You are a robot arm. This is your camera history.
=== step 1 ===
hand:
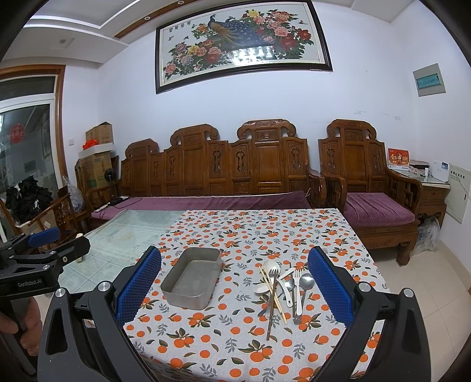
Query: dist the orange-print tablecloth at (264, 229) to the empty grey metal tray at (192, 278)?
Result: 37.6 cm
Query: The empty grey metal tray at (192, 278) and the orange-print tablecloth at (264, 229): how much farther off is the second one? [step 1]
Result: 25.5 cm
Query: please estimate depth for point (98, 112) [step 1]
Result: 191.0 cm
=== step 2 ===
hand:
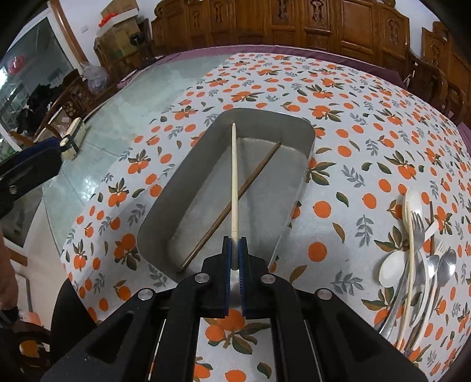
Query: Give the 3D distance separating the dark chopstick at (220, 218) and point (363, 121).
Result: 29.4 cm
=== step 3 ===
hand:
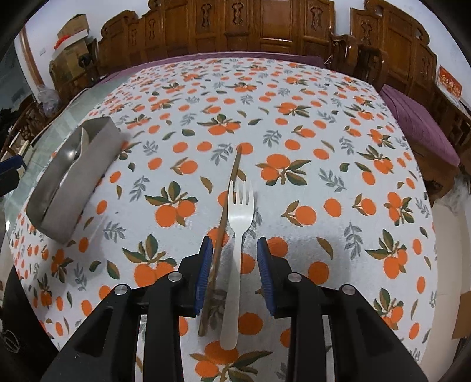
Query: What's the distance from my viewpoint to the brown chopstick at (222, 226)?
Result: 16.9 cm
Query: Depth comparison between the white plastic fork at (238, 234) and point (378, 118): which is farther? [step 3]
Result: Point (378, 118)
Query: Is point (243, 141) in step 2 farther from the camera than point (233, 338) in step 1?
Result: No
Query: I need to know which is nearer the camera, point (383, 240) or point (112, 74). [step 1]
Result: Point (383, 240)
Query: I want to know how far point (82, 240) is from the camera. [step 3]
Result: 17.1 cm
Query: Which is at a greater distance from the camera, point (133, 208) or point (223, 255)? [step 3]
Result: Point (133, 208)
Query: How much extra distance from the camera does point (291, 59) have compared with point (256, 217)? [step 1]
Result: 36.7 cm
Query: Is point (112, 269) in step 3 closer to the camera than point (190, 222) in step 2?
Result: Yes
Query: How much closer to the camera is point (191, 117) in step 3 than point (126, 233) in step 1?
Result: 54.8 cm
